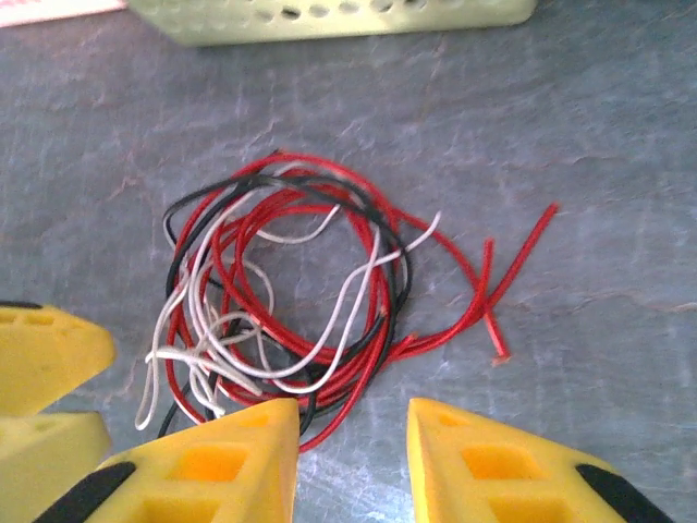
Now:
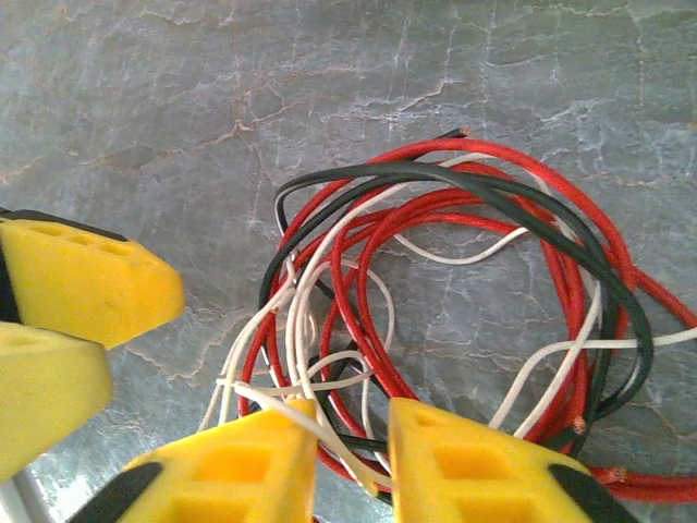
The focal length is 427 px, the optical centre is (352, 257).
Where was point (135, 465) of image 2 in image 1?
on the gripper
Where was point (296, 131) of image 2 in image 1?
[175, 176]
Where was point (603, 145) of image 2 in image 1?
[374, 144]
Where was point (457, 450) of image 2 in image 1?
on the gripper
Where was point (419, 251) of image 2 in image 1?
[278, 239]
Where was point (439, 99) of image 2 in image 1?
[271, 134]
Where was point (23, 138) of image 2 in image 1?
out of view
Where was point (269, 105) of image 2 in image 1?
[149, 161]
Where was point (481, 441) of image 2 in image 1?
on the gripper
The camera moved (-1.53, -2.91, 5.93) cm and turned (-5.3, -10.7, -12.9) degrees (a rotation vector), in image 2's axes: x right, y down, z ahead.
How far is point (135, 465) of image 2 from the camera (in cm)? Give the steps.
Same point in image 1: it moves with the camera, so can't triangulate
Depth by eye ~ 6.3 cm
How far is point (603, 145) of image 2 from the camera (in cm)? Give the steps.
Same point in image 1: (374, 144)
Lens distortion: small
Without the rotation = (374, 144) rotated by (5.3, 10.7, 12.9) degrees = (488, 114)
Parallax in x = 488 - 603 = -115 px
Pixels from centre = 488 - 352 = 136 px
Depth = (focal length * move right - pixels from centre * move ahead) / parallax = (427 * (-1.53) - 136 * 5.93) / (-115) = (-653.31 - 806.48) / (-115) = -1459.79 / (-115) = 12.7 cm
